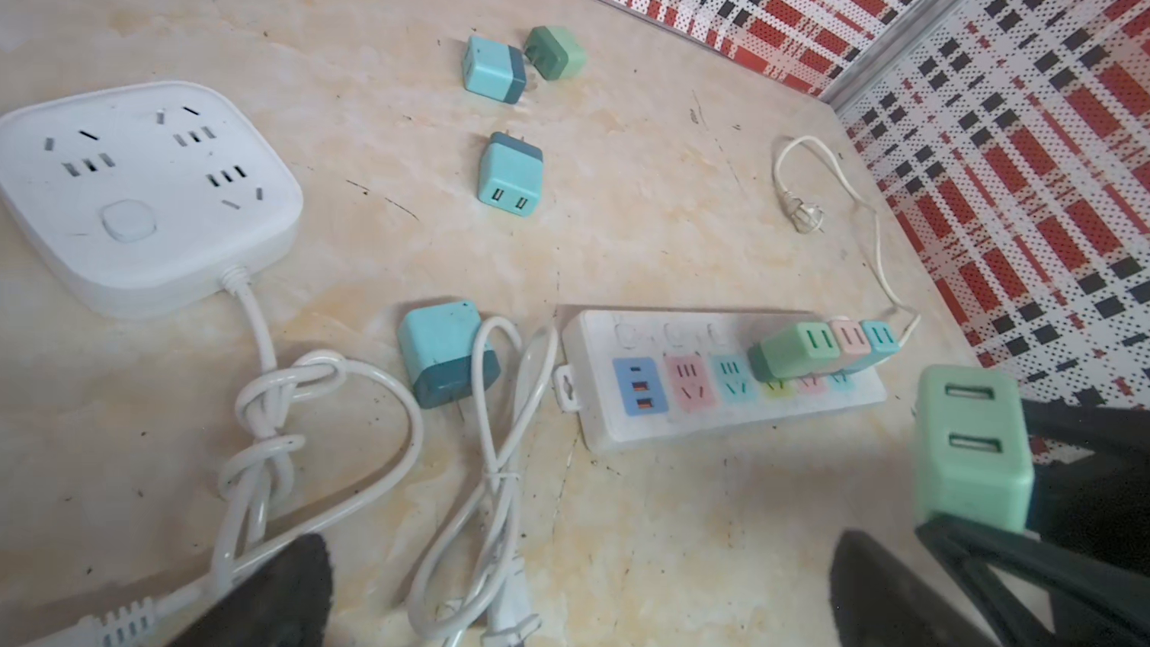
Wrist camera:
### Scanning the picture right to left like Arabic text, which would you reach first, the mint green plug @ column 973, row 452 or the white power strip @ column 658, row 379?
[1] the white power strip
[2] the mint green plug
[2]

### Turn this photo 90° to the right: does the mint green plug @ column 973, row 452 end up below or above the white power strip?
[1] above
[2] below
[2]

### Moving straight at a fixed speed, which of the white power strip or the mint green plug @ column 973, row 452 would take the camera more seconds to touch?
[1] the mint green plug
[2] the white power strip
[2]

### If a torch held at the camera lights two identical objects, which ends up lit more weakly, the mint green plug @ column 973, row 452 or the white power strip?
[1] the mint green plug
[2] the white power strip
[2]

